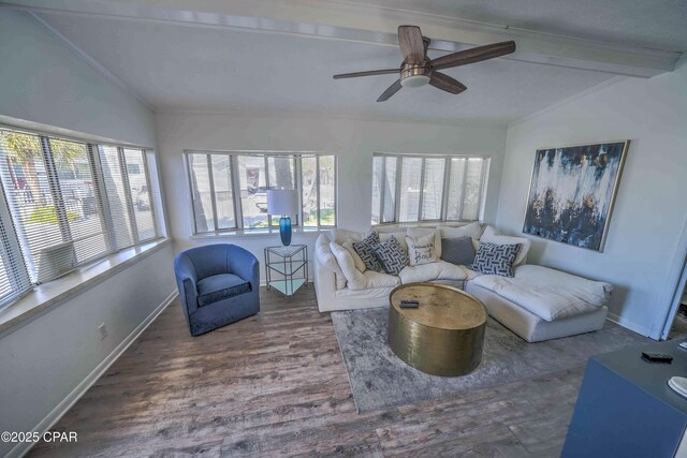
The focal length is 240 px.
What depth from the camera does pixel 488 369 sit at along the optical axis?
2029mm

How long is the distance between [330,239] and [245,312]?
1.38 metres

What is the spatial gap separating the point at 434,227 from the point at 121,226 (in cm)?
406

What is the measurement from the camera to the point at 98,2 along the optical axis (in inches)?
53.4

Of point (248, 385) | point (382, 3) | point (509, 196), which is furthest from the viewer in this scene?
point (509, 196)

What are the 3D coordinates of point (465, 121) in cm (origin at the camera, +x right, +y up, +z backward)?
(193, 170, -378)

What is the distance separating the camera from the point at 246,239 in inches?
139

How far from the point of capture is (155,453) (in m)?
1.42

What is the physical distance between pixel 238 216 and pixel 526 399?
148 inches

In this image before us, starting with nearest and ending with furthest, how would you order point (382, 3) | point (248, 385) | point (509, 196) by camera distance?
point (382, 3)
point (248, 385)
point (509, 196)

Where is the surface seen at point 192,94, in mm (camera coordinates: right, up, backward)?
(-1699, 1512, -2691)

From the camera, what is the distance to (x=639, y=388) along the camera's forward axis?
82cm

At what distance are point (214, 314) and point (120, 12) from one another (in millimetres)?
2426

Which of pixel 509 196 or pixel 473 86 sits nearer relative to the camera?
pixel 473 86

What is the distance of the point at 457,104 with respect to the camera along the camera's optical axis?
10.4 ft

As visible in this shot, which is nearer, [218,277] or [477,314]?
[477,314]

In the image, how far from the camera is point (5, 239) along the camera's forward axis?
1524mm

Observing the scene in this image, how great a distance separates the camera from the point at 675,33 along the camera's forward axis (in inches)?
74.5

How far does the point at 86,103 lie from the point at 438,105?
367 cm

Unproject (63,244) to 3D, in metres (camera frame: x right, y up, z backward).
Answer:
(-2.23, -0.12, -1.90)

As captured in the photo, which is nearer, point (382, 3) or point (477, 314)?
point (382, 3)

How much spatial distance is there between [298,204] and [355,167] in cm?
104

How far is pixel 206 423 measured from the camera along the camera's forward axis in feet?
5.22
